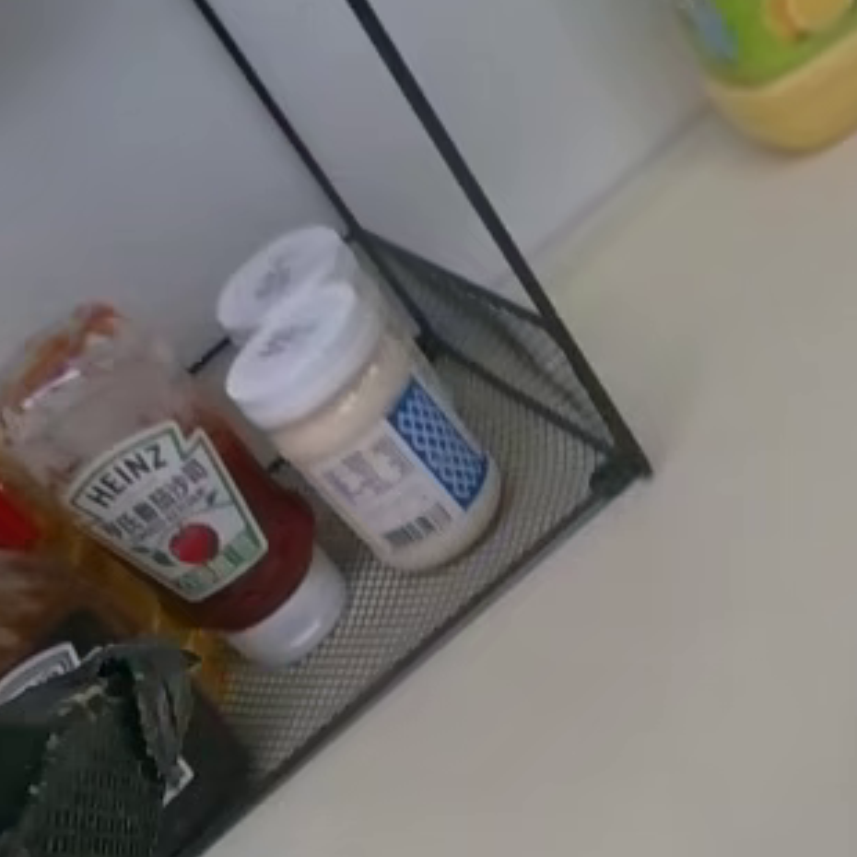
In the real world, how wide is the bottle seen at column 95, row 418? In cm, please. Leave out the unit. 6
Length of the bottle seen at column 95, row 418 (longest side)? In cm, please. Leave out the unit. 15
Range to the bottle seen at column 95, row 418? In cm, please. Leave out the unit. 38
